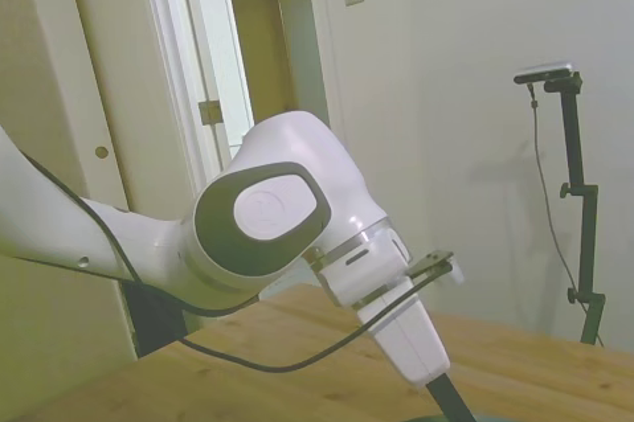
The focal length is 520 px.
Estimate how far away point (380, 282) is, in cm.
40.5
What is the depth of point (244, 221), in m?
0.386
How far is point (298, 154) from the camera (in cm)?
44.7
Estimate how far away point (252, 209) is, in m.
0.392
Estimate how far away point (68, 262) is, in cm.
42.9
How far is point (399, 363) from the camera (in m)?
0.390
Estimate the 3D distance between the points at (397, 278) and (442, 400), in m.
0.121
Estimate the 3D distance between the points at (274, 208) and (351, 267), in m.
0.079
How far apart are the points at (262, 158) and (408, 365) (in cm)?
20.5
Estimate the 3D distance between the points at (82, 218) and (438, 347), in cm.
31.3
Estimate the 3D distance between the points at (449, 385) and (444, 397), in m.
0.011
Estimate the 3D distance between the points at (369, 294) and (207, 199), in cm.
14.4
